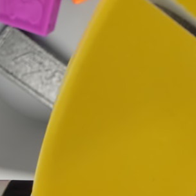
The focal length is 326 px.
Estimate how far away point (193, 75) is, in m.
0.073
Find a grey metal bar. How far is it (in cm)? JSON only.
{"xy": [26, 65], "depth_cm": 35.7}
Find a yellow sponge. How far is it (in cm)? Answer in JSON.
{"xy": [134, 113], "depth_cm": 7.5}
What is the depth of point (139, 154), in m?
0.079
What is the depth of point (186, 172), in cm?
8.2
